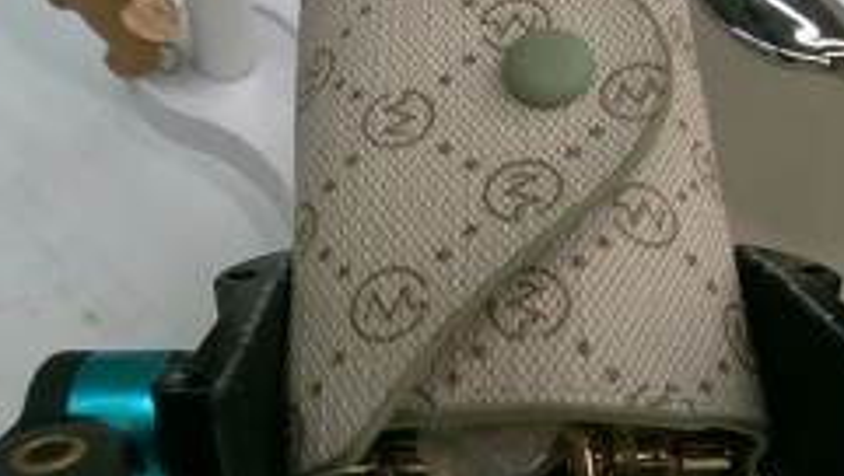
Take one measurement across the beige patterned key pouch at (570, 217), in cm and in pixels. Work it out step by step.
Actual size: about 5.4 cm
Edges: (300, 226), (724, 212)
Size in the image = sqrt((724 - 300)^2 + (226 - 212)^2) = 424 px
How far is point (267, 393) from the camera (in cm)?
8.8
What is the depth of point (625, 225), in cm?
9.1
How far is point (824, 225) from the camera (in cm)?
15.6
